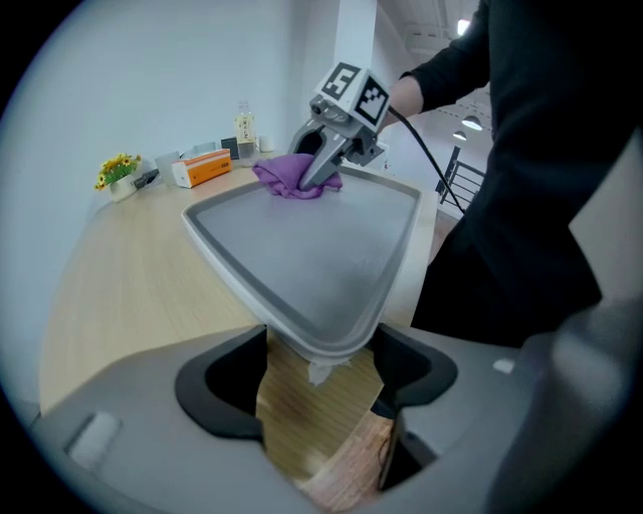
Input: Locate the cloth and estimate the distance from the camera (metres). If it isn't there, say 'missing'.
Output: x=290, y=174, 0.203m
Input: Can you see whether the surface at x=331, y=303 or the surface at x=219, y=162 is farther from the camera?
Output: surface at x=219, y=162
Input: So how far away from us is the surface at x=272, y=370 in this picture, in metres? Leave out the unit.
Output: 0.082
